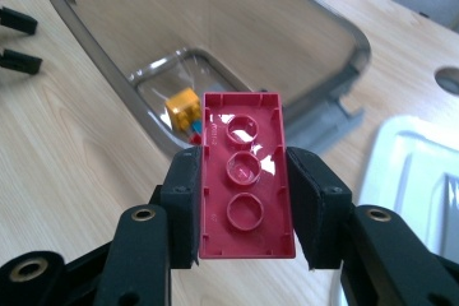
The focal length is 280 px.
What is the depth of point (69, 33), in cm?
38.9
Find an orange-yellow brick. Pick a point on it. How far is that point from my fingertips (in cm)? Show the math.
Where the fingertips would meet: at (243, 168), depth ≈ 11.2 cm
Orange-yellow brick: at (182, 107), depth ≈ 28.1 cm
Forward = object depth − fingertip depth = 28.1 − 11.2 = 16.9 cm
Right of the fingertips ≈ -4.7 cm
Down from the fingertips ≈ -5.2 cm
Total distance = √(forward² + right² + down²) = √(16.9² + (-4.7)² + (-5.2)²) = 18.3 cm
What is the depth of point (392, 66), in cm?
35.3
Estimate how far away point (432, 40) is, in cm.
37.6
